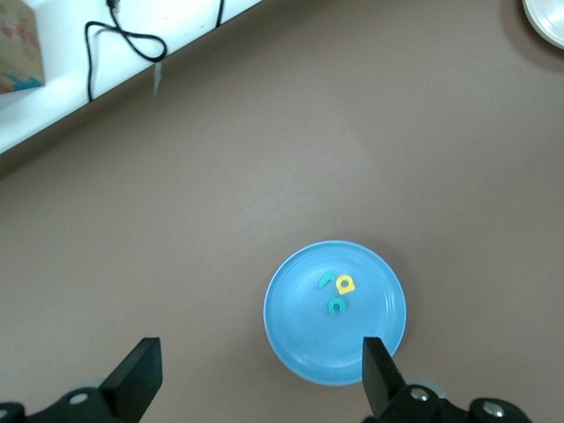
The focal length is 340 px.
forward end effector travel left to the blue plate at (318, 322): 12.4 in
the blue plate left/right of gripper: Right
